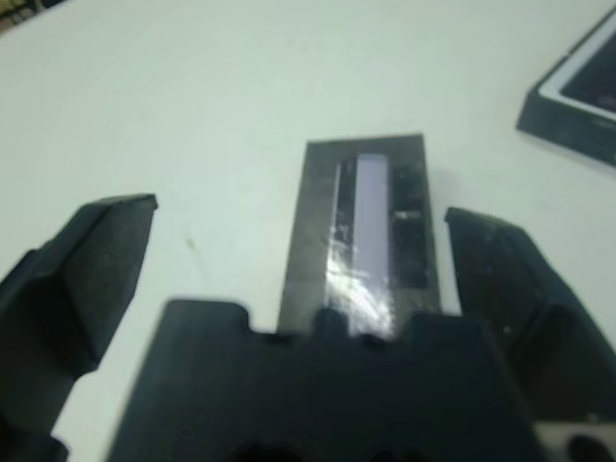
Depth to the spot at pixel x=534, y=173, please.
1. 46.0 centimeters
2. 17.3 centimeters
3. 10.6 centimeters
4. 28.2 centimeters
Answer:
2
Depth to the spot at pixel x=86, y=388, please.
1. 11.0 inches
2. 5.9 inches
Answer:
2
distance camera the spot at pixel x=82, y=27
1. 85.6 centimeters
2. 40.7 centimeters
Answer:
2
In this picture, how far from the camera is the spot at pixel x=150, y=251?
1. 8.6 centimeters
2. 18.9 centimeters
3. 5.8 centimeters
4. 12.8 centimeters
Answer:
2
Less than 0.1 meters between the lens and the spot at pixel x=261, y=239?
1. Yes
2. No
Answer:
2
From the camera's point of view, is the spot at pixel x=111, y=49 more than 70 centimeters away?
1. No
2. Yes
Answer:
1
